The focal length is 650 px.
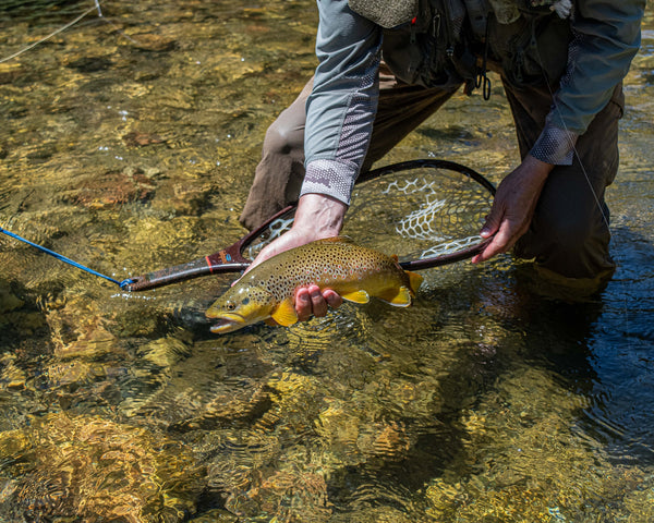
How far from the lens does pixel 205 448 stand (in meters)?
2.56

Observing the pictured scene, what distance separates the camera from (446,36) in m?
2.82

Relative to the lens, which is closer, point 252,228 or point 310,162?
point 310,162

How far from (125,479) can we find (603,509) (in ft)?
5.63

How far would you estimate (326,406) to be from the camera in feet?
9.07

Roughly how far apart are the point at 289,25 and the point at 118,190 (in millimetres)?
3676

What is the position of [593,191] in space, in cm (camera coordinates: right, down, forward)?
(119, -32, 293)

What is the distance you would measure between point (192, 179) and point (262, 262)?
7.26 ft

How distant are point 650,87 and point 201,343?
4.42 metres

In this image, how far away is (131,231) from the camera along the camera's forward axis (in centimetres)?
399

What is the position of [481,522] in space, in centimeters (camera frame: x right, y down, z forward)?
(54, 91, 227)

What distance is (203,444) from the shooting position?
8.47 feet

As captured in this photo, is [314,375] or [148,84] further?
[148,84]

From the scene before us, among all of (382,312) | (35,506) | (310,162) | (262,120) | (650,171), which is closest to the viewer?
(35,506)

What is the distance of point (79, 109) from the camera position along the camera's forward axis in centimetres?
550

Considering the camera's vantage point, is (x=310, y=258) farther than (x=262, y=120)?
No

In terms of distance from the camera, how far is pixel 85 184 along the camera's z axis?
4453 mm

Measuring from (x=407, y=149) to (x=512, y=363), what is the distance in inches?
88.6

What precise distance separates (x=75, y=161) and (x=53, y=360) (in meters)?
2.18

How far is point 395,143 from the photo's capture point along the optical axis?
3.51 metres

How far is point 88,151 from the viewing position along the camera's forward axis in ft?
16.0

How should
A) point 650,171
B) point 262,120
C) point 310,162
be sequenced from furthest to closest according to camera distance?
point 262,120
point 650,171
point 310,162

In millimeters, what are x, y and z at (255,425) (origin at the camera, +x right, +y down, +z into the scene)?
(-292, 670, 2670)
